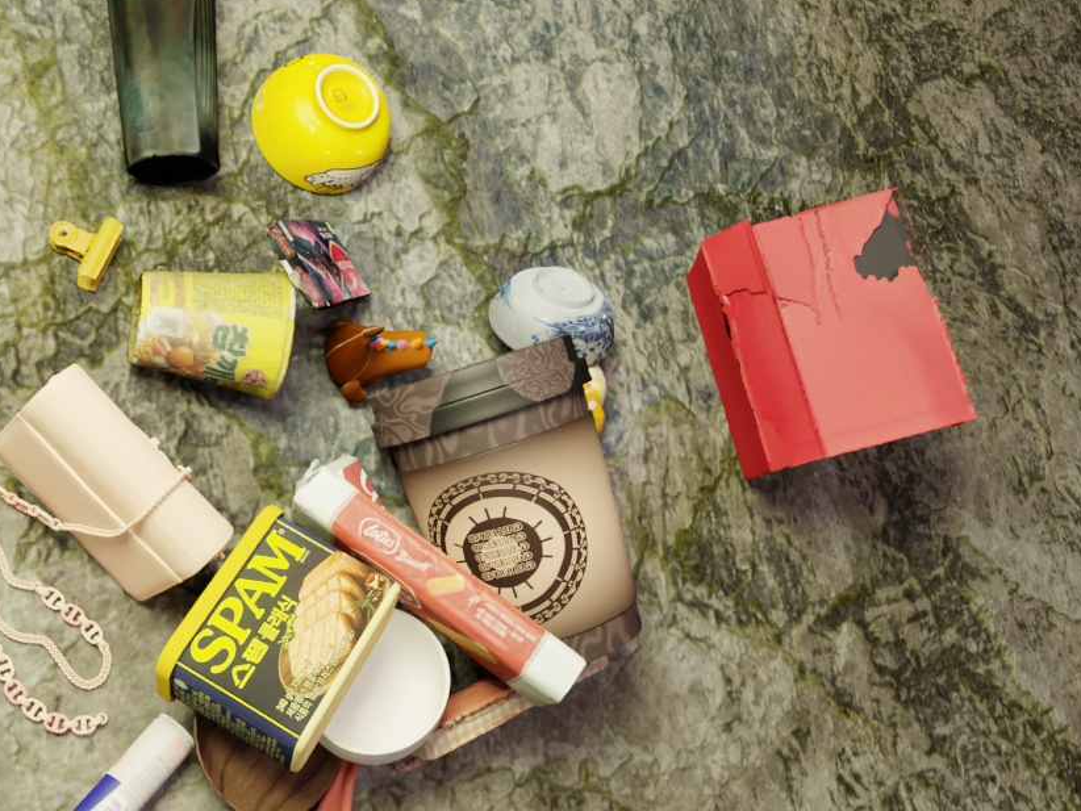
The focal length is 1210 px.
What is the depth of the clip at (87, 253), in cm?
88.6
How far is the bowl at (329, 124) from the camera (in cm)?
99.9
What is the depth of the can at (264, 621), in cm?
78.6
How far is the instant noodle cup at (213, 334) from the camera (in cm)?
88.1
